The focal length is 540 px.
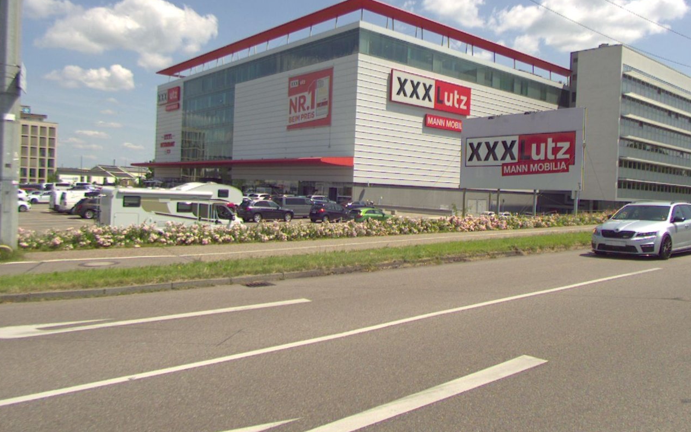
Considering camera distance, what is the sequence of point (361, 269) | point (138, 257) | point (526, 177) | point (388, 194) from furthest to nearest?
point (388, 194) → point (526, 177) → point (138, 257) → point (361, 269)

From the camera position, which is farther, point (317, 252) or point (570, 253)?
point (570, 253)

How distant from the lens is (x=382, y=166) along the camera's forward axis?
76.9m

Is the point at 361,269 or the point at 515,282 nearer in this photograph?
the point at 515,282

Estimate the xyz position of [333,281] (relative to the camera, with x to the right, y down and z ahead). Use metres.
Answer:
(-0.20, 1.10, 9.59)

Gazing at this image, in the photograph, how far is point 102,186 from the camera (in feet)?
87.4

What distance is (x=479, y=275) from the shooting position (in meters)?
10.2

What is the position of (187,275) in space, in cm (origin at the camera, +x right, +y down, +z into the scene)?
(-265, 96, 923)

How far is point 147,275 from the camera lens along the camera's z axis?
8958mm

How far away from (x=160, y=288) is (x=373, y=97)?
2703 inches

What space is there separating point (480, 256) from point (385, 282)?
15.5ft

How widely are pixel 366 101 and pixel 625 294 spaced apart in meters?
68.0

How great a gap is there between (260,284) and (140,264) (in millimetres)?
2771

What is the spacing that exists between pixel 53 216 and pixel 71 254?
3716 centimetres

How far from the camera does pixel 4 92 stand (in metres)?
10.9

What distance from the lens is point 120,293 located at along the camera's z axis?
8503 millimetres

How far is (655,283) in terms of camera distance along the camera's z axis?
9276 millimetres

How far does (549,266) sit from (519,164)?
20.3 meters

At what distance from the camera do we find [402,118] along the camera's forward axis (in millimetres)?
78861

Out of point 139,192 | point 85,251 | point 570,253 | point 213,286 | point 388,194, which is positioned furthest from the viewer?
point 388,194

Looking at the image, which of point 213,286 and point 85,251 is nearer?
point 213,286

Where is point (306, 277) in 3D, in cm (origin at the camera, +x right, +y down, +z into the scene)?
(-71, 108, 1000)

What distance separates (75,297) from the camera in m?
8.24
